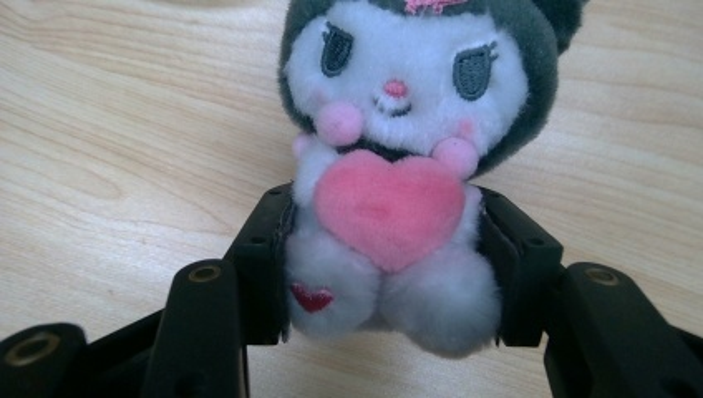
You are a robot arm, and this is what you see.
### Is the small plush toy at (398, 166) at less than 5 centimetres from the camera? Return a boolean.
False

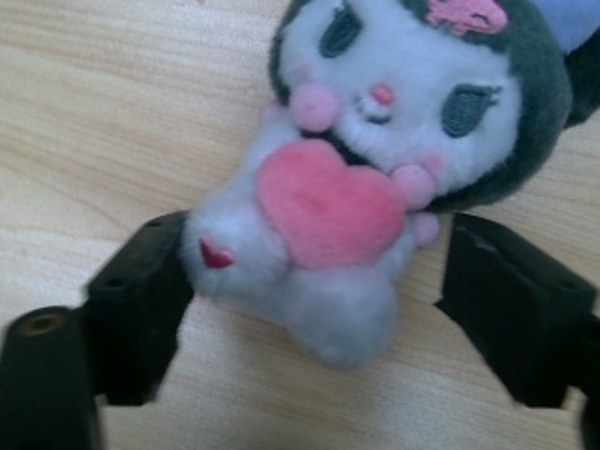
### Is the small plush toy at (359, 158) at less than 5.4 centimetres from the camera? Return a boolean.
False

